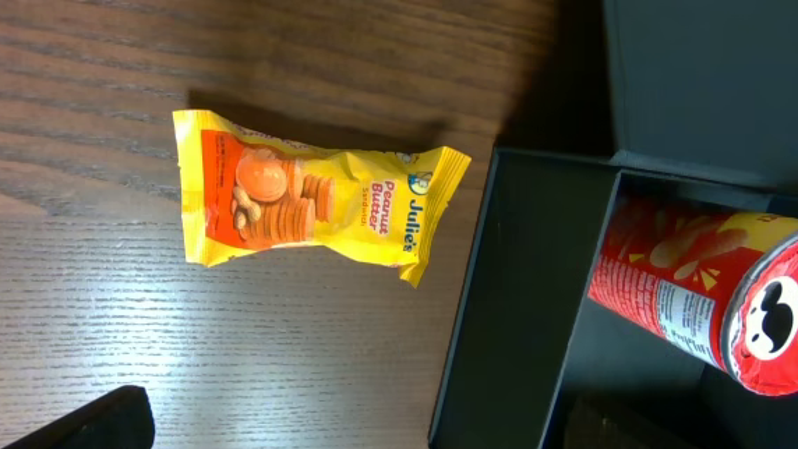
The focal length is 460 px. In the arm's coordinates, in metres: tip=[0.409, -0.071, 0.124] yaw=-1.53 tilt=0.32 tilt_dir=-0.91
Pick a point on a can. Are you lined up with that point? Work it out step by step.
Can: at (695, 276)
Where the gripper would land: (282, 247)
Error right in the image ≈ 0.155 m
Error up in the image ≈ 0.001 m
Image right, in the arm's axes = (cos(yaw), sin(yaw)) = (cos(-1.53), sin(-1.53)) = (0.041, -0.999)
Image up, in the arm's axes = (-sin(yaw), cos(yaw)) = (0.999, 0.041)
Move = error right × image right + error up × image up = 0.155 × (0.041, -0.999) + 0.001 × (0.999, 0.041) = (0.007, -0.155) m
Goal = tip + move = (0.409, -0.071) + (0.007, -0.155) = (0.416, -0.226) m
Length of the move = √(0.007² + (-0.155)²) = 0.155 m
Lined up (within 0.02 m)? 0.155 ≥ 0.02, so no
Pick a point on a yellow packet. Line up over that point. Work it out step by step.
Yellow packet: at (276, 193)
Where the gripper would land: (282, 247)
Error right in the image ≈ -0.004 m
Error up in the image ≈ 0.031 m
Image right, in the arm's axes = (cos(yaw), sin(yaw)) = (cos(-1.53), sin(-1.53)) = (0.041, -0.999)
Image up, in the arm's axes = (-sin(yaw), cos(yaw)) = (0.999, 0.041)
Move = error right × image right + error up × image up = -0.004 × (0.041, -0.999) + 0.031 × (0.999, 0.041) = (0.031, 0.005) m
Goal = tip + move = (0.409, -0.071) + (0.031, 0.005) = (0.440, -0.066) m
Length of the move = √(0.031² + 0.005²) = 0.031 m
Lined up before the move (within 0.02 m)? 0.031 ≥ 0.02, so no
